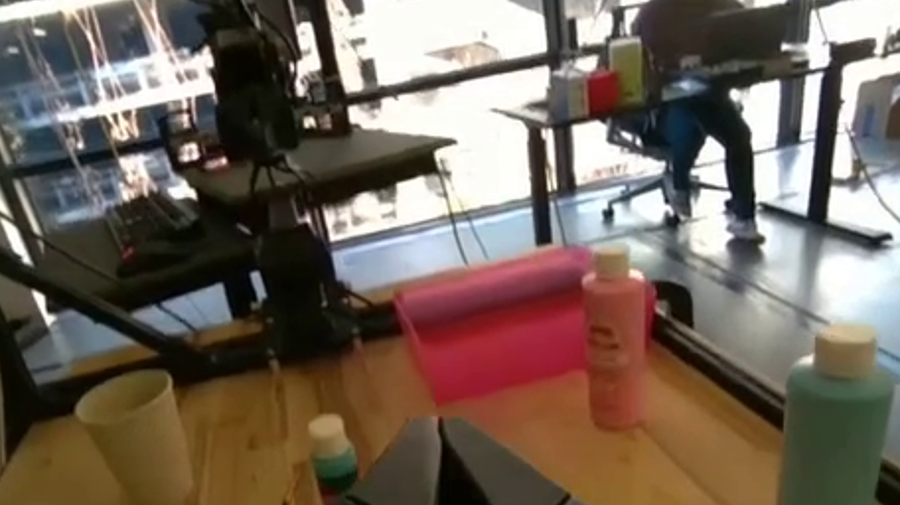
### What is the projected distance from the fingertips to the white cap at column 843, row 356 along the approach direction?
1) 13 inches
2) 9 inches
2

### Relative to my gripper, is the white cap at column 843, row 356 on the left or the right?
1) right
2) left
1

